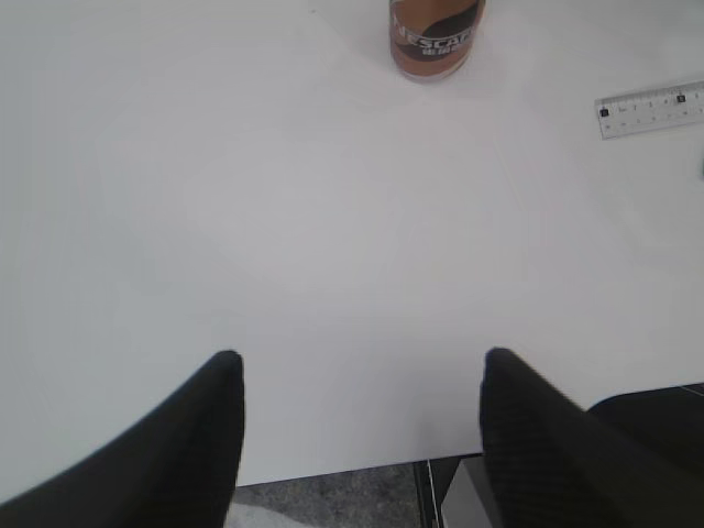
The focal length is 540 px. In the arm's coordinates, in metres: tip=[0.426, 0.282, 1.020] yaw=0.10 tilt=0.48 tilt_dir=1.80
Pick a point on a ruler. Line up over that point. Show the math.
Ruler: pixel (646, 110)
Spot straight below the gripper: (381, 330)
Offset right in the image ≈ 0.181 m
Offset up in the image ≈ 0.155 m
Image right, in the arm's axes = (cos(yaw), sin(yaw)) = (cos(0.10), sin(0.10)) = (0.995, 0.100)
Image up, in the arm's axes = (-sin(yaw), cos(yaw)) = (-0.100, 0.995)
Move = offset right · image right + offset up · image up = 0.181 · (0.995, 0.100) + 0.155 · (-0.100, 0.995) = (0.165, 0.172) m
Goal = tip + move = (0.426, 0.282) + (0.165, 0.172) = (0.591, 0.454) m
Length of the move = √(0.165² + 0.172²) = 0.238 m
Lined up before the move (within 0.02 m)? 0.238 ≥ 0.02, so no
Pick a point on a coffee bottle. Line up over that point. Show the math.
Coffee bottle: pixel (431, 30)
Spot straight below the gripper: (381, 330)
Offset right in the image ≈ 0.029 m
Offset up in the image ≈ 0.178 m
Image right, in the arm's axes = (cos(yaw), sin(yaw)) = (cos(0.10), sin(0.10)) = (0.995, 0.100)
Image up, in the arm's axes = (-sin(yaw), cos(yaw)) = (-0.100, 0.995)
Move = offset right · image right + offset up · image up = 0.029 · (0.995, 0.100) + 0.178 · (-0.100, 0.995) = (0.011, 0.180) m
Goal = tip + move = (0.426, 0.282) + (0.011, 0.180) = (0.437, 0.462) m
Length of the move = √(0.011² + 0.180²) = 0.180 m
Lined up before the move (within 0.02 m)? 0.180 ≥ 0.02, so no
